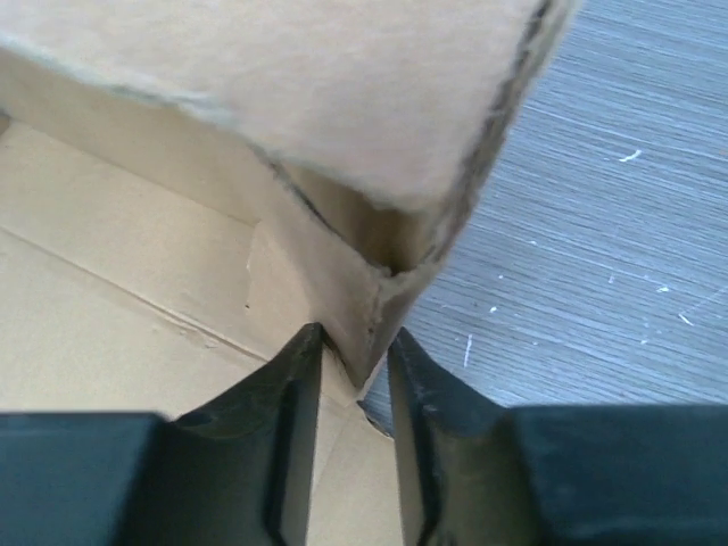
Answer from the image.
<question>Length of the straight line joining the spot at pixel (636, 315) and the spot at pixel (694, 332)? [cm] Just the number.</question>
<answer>2.9</answer>
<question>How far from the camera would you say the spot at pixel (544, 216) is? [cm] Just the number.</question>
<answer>23.4</answer>
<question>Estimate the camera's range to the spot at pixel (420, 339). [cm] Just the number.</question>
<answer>22.8</answer>
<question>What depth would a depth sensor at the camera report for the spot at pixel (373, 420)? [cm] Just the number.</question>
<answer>22.2</answer>
